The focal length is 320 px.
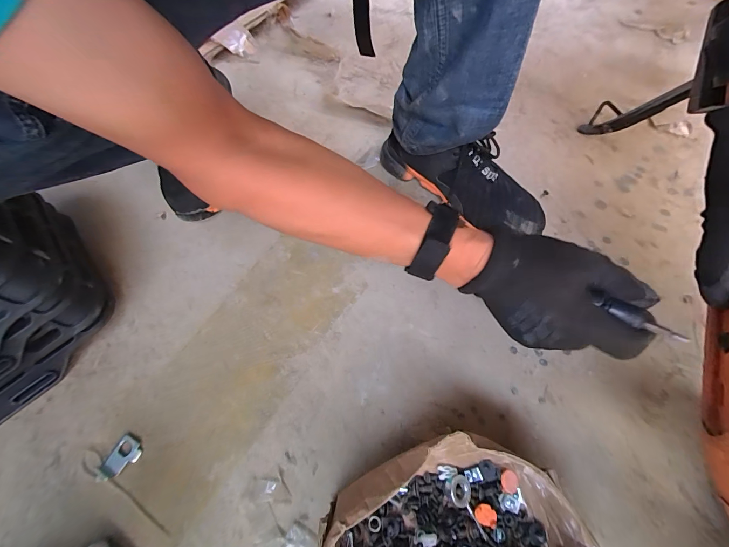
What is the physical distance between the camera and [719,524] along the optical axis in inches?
12.09

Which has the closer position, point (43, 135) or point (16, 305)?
point (43, 135)

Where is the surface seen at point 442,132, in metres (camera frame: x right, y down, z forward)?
(0.093, -0.168, 0.382)

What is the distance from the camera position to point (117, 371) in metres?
0.396

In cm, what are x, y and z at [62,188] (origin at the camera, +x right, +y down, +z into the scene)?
(-48.1, -13.6, 51.2)

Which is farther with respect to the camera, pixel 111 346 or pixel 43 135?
pixel 111 346

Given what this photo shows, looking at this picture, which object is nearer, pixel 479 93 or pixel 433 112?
pixel 479 93

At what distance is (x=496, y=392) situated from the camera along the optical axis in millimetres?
364

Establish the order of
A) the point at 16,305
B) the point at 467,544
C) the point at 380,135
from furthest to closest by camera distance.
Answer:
the point at 380,135 → the point at 16,305 → the point at 467,544

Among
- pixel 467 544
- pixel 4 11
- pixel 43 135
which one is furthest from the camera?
pixel 467 544

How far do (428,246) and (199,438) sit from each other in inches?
12.73

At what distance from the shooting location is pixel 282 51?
0.703 m

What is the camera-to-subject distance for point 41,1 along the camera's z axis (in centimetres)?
14.2

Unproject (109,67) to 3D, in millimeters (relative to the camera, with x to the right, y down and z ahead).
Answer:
(-130, -106, 164)

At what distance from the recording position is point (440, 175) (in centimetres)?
42.9

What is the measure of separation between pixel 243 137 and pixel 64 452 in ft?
1.320

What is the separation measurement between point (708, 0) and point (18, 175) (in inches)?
50.95

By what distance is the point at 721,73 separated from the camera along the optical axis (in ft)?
0.660

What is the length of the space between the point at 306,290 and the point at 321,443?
7.30 inches

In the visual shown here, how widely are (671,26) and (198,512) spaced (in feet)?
3.932

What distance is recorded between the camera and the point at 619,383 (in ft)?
1.200

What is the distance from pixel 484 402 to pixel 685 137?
1.950 ft

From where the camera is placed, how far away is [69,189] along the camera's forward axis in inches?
20.37
